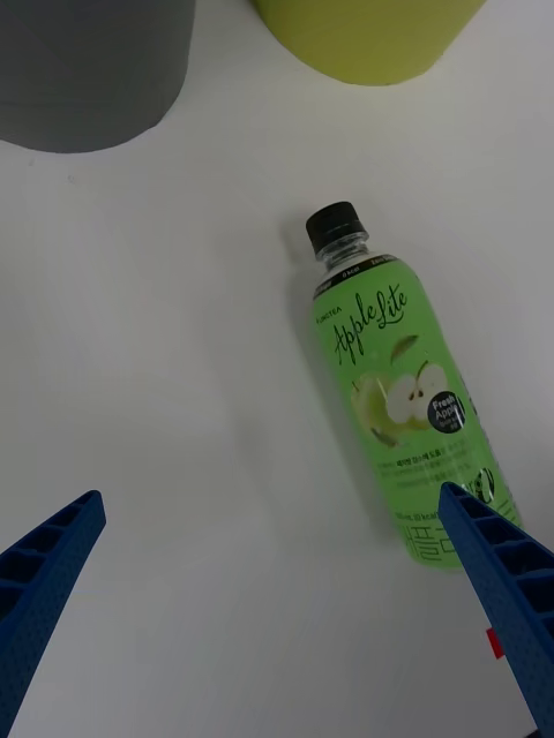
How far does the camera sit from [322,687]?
0.252 m

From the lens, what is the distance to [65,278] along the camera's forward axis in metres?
0.259

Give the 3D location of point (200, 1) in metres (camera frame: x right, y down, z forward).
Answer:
(-0.051, -0.249, 0.303)

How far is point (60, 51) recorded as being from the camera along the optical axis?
0.637 ft

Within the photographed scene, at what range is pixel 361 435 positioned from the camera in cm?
24.9

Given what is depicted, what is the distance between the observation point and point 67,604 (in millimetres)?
233

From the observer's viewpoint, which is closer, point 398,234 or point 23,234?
point 23,234

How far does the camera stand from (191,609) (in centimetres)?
24.4

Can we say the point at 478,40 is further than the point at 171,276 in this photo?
Yes

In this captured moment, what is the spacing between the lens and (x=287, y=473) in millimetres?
266

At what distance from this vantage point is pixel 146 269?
26.9 centimetres

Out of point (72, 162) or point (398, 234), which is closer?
point (72, 162)

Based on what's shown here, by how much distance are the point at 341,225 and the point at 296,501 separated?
159 millimetres

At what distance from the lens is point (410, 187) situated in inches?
12.32

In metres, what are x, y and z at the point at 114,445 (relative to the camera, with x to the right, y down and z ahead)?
(-0.088, 0.041, 0.249)

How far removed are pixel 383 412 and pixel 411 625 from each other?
137mm

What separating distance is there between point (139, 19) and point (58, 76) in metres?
0.046

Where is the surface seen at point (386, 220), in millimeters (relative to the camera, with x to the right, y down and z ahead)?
(74, -102, 305)

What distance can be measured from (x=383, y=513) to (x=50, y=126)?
11.41 inches

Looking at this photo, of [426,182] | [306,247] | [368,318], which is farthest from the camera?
[426,182]

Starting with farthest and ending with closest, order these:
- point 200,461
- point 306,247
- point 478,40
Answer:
point 478,40 > point 306,247 > point 200,461

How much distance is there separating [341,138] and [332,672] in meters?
0.335

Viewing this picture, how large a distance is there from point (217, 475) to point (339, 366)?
0.093m
